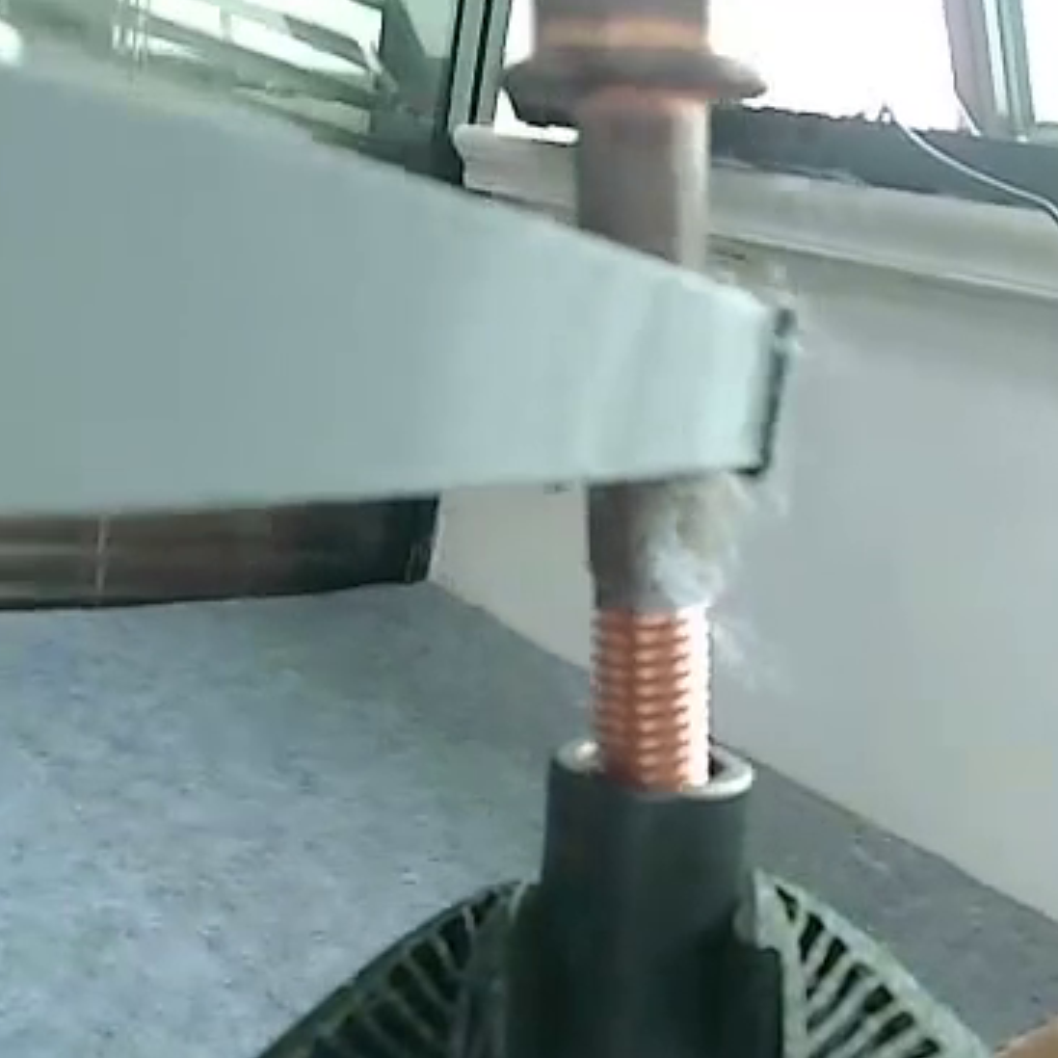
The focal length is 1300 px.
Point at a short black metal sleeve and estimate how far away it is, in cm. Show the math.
Pixel: (620, 940)
Edge pixels: (516, 933), (727, 967)
Span in pixels = √((727 − 516)² + (967 − 933)²) = 214 px
Actual span ≈ 1.9 cm
Depth = focal length × actual span / span in pixels = 1300 × 1.9 / 214 = 11.5 cm
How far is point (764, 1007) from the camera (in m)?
0.113
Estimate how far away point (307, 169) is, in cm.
6.5
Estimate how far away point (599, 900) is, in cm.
11.5
